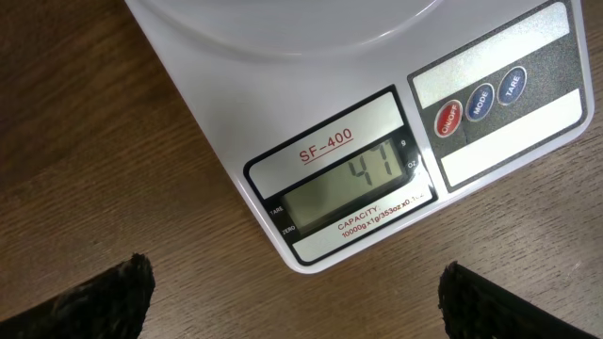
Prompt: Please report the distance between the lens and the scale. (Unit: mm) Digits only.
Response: 120

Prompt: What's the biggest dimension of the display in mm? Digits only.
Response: 52

